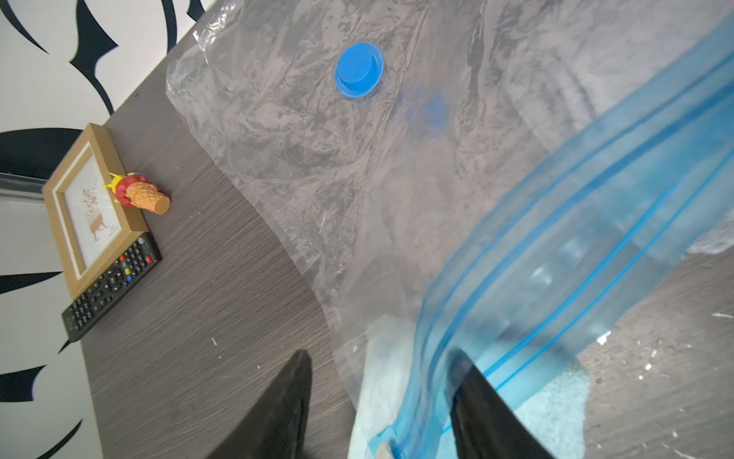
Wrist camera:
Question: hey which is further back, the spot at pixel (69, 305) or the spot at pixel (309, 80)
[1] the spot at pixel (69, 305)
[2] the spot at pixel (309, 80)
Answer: 1

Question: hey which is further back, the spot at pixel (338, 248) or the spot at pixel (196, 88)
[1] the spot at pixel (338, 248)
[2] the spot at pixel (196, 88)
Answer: 2

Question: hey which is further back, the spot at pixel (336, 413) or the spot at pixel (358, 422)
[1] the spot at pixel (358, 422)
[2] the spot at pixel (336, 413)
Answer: 2

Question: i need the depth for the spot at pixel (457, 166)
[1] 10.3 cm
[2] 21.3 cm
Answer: 2

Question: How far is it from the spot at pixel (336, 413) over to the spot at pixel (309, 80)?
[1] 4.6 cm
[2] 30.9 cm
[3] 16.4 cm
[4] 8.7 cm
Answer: 2

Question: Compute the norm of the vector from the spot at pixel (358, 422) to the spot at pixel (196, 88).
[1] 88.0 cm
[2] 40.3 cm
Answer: 2

